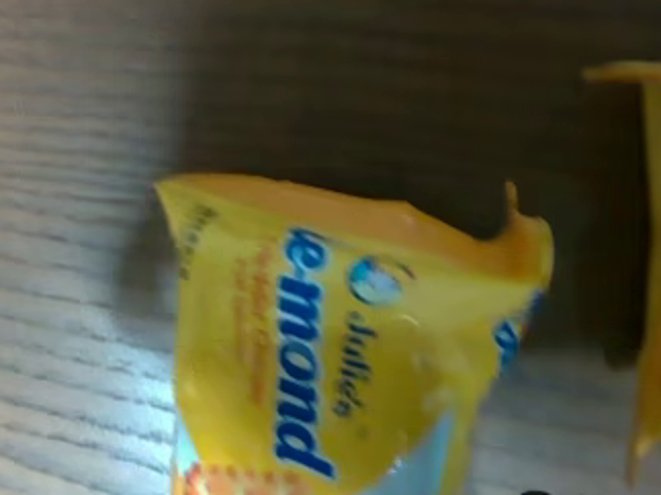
Is the surface at <168, 367> further back in the scene than the surface at <242, 293>? True or false? True
dist the surface at <31, 365> to the surface at <168, 367>? 1.2 inches
Please estimate how far the surface at <520, 162> lies from the surface at <242, 293>. 2.0 inches
